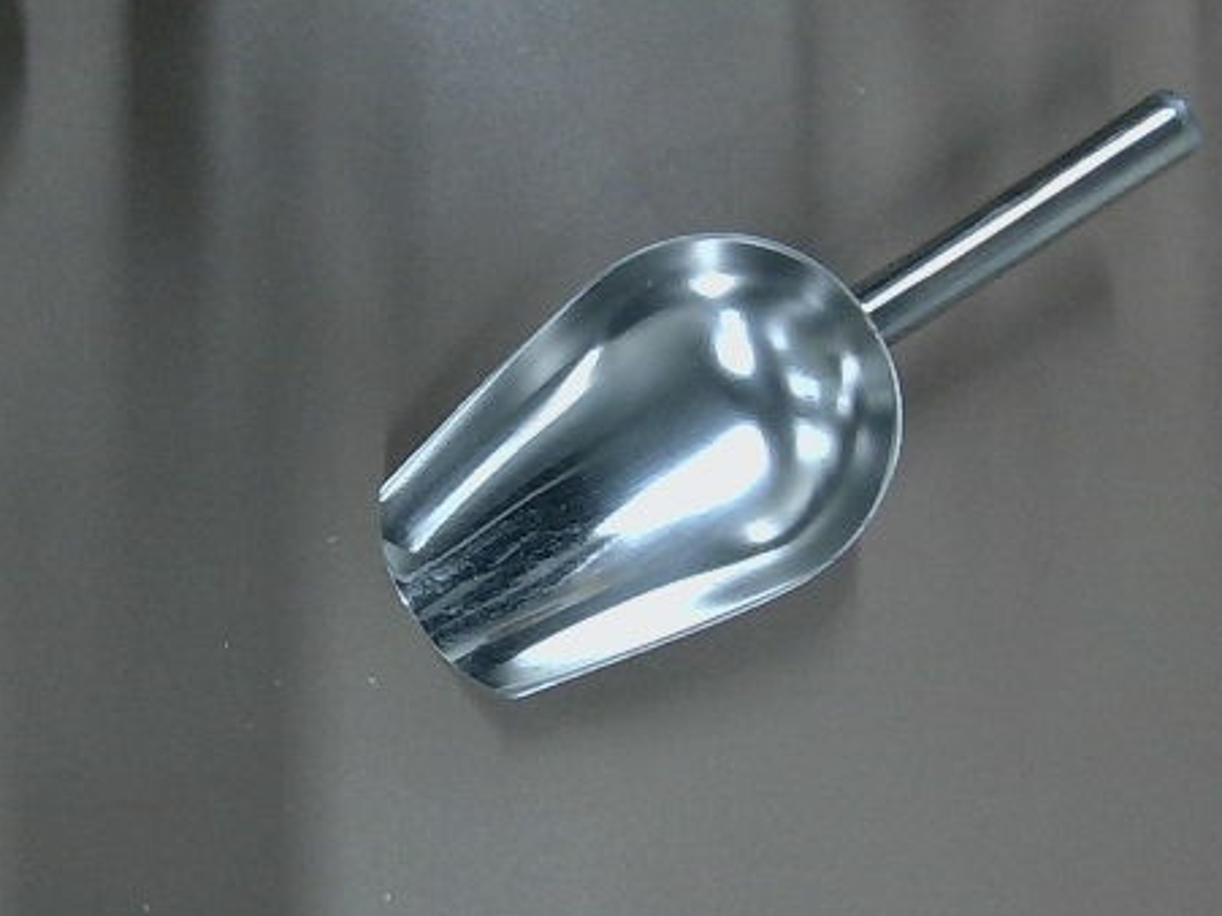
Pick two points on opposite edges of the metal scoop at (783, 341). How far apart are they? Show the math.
Actual size ≈ 8.1 cm
Edge pixels: (699, 235), (890, 474)
Apparent size = √((890 - 699)² + (474 - 235)²) = 306 px
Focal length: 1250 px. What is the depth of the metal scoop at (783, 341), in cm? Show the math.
Distance from the camera = focal length · actual size / apparent size = 1250 · 8.1 / 306 = 33.1 cm
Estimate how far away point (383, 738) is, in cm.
36.5
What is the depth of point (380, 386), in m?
0.36
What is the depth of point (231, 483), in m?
0.36
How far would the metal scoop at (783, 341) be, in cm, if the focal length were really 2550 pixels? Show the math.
Distance from the camera = focal length · actual size / apparent size = 2550 · 8.1 / 306 = 67.5 cm
